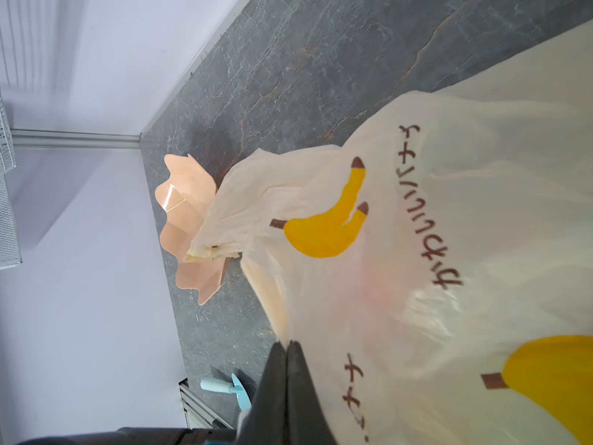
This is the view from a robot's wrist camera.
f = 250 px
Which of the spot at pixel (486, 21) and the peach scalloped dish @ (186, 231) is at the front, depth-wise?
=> The spot at pixel (486, 21)
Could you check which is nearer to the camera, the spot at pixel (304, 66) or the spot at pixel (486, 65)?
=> The spot at pixel (486, 65)
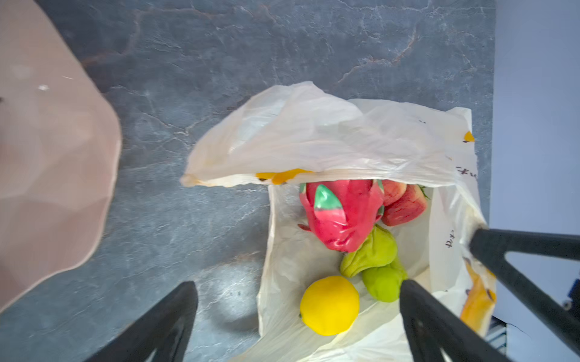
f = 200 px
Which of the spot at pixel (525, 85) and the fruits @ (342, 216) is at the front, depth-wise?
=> The fruits @ (342, 216)
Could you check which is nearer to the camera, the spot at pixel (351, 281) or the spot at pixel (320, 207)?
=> The spot at pixel (320, 207)
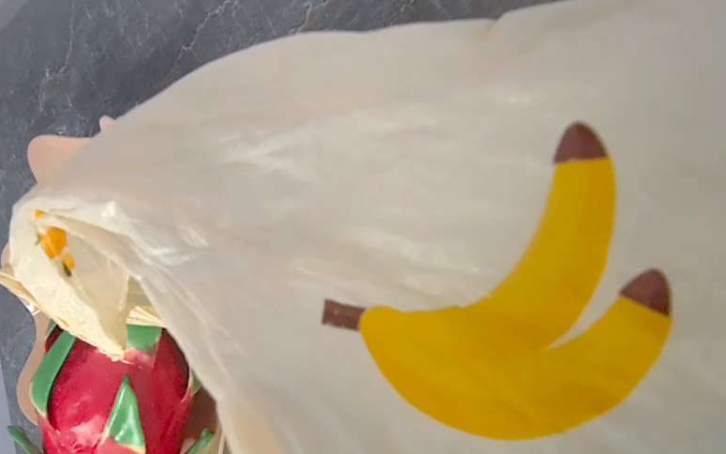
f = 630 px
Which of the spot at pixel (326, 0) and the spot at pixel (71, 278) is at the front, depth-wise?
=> The spot at pixel (71, 278)
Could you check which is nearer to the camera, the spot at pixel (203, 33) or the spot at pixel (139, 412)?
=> The spot at pixel (139, 412)
